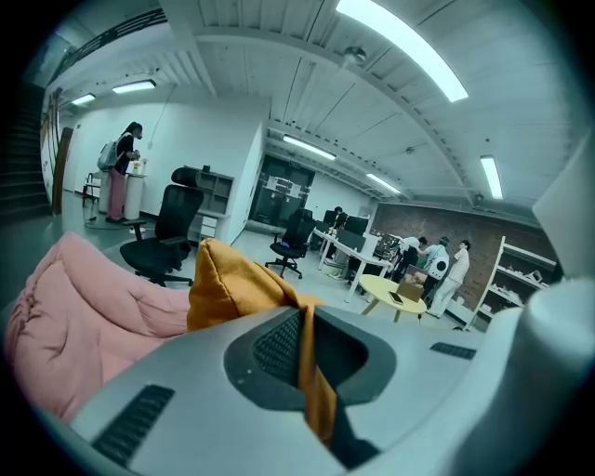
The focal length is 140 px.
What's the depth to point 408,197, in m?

3.788 meters.

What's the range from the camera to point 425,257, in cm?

232.0 centimeters.

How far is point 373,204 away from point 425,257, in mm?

3361 millimeters.

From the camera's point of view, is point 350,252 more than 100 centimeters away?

Yes.

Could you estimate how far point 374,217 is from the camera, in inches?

208.6 inches.

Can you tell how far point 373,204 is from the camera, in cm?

516.9 centimeters.

